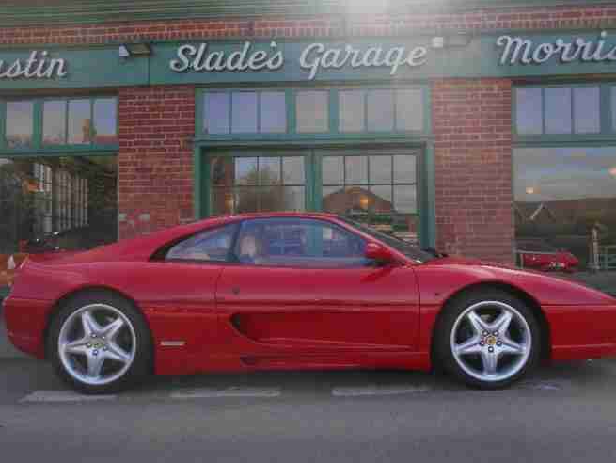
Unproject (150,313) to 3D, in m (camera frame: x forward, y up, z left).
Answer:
(3.80, -0.55, 1.06)

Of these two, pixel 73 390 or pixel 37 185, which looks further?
pixel 37 185

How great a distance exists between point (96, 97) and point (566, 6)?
6512 mm

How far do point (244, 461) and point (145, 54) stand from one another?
20.5 ft

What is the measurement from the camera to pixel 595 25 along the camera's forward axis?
737 cm

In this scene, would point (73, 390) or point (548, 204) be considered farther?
point (548, 204)

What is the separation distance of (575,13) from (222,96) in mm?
4826

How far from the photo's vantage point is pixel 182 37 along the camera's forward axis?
300 inches

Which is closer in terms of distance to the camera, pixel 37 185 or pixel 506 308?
pixel 506 308

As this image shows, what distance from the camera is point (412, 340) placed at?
12.4 ft

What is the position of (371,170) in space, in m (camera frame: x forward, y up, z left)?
(7.76, 0.84, -0.87)

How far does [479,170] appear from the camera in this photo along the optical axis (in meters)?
7.48

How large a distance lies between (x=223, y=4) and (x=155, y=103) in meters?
1.63

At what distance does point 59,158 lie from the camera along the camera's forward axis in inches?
316

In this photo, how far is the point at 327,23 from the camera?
24.7ft

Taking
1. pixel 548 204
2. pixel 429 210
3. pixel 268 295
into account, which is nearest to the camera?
pixel 268 295

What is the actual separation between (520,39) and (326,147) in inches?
115

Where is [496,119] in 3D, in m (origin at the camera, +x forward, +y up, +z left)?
(7.49, 1.49, -2.51)

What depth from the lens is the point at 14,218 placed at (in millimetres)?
8501

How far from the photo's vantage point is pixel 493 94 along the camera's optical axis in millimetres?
7487

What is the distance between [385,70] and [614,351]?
4831 millimetres

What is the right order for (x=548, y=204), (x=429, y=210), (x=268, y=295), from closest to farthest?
1. (x=268, y=295)
2. (x=429, y=210)
3. (x=548, y=204)

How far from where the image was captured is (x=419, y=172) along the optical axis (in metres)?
7.72
